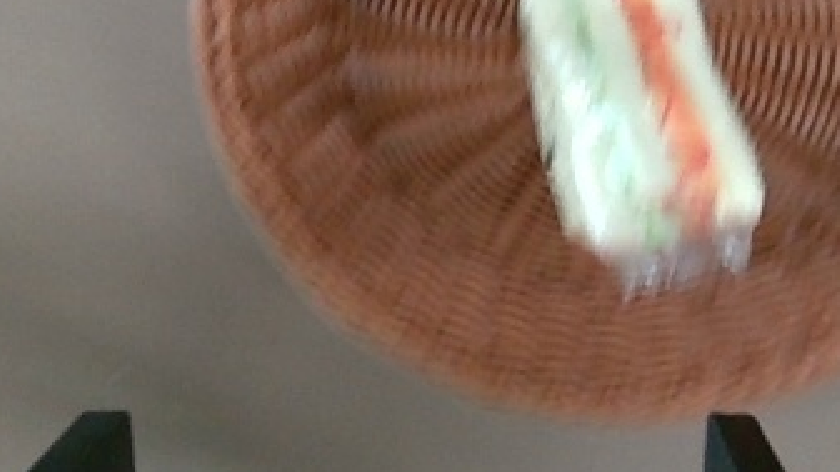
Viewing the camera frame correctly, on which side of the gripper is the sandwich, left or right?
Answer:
right
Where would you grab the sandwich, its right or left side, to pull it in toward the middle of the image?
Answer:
left
